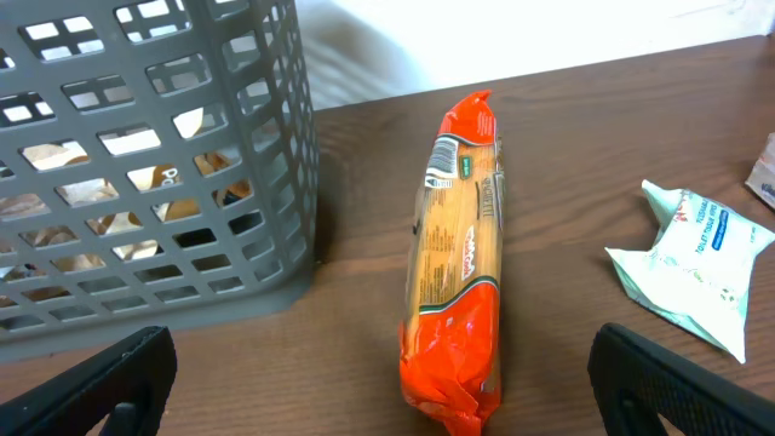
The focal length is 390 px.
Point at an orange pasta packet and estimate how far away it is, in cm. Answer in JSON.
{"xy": [448, 365], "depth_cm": 17.8}
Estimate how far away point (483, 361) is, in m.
0.18
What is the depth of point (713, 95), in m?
0.45
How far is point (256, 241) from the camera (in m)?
0.24
